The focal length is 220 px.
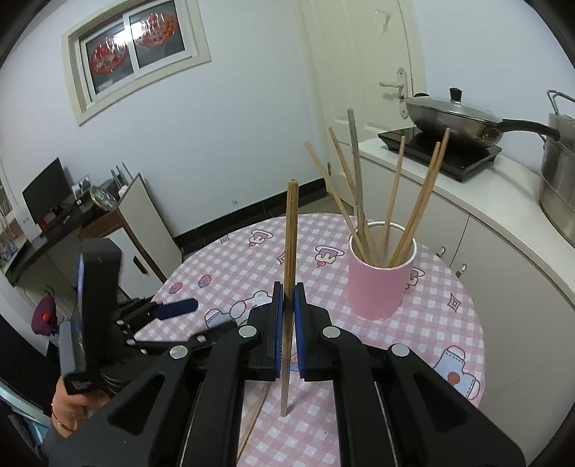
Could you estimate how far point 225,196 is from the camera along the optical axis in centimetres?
141.2

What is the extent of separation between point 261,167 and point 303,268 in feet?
3.915

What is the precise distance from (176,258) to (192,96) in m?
0.970

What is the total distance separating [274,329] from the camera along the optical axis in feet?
0.268

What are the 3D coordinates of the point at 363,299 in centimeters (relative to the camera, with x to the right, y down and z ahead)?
(7.9, 6.7, 21.4)

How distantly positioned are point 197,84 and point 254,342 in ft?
4.303

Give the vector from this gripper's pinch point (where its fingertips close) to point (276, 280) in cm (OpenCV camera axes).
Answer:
(-1.5, 2.7, 17.8)

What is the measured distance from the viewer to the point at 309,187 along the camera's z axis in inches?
62.40

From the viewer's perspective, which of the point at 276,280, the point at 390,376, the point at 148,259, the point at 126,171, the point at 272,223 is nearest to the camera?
the point at 390,376

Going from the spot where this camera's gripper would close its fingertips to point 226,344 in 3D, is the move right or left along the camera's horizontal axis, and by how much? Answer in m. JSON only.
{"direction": "left", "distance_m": 0.022}

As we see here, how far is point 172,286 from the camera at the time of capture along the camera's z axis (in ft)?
1.114

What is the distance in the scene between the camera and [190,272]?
1.168ft

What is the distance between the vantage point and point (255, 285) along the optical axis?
0.308 meters

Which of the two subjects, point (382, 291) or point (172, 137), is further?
point (172, 137)

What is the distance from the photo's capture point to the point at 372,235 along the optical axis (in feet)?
0.732

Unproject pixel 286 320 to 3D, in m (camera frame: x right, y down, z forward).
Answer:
(0.000, 0.045, 0.112)

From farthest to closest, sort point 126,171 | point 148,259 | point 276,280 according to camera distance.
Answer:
point 126,171
point 148,259
point 276,280

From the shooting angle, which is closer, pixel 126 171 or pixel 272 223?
pixel 272 223

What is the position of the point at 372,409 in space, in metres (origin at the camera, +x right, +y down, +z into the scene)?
(0.022, 0.045, 0.041)

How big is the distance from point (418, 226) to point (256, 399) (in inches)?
16.49

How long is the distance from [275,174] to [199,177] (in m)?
0.502

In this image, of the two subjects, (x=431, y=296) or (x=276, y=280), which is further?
(x=276, y=280)

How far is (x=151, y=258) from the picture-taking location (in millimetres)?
881

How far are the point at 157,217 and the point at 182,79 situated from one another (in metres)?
0.812

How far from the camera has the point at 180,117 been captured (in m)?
1.013

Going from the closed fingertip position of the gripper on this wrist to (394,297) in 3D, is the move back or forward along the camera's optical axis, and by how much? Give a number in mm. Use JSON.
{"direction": "forward", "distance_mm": 71}

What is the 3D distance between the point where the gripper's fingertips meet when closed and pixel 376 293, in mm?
110
